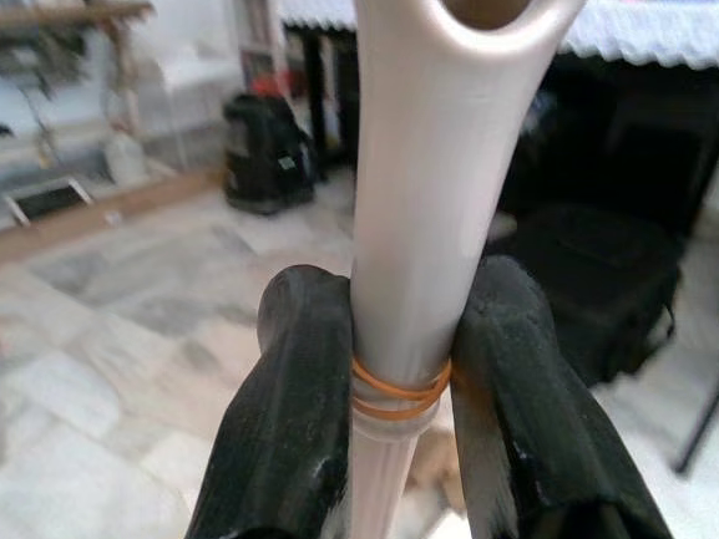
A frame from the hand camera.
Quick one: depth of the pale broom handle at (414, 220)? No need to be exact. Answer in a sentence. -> The depth of the pale broom handle at (414, 220) is 7 centimetres.
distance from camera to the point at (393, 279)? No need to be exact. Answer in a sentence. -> The camera is separated from the point at (393, 279) by 8 centimetres.
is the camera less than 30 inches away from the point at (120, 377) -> No.
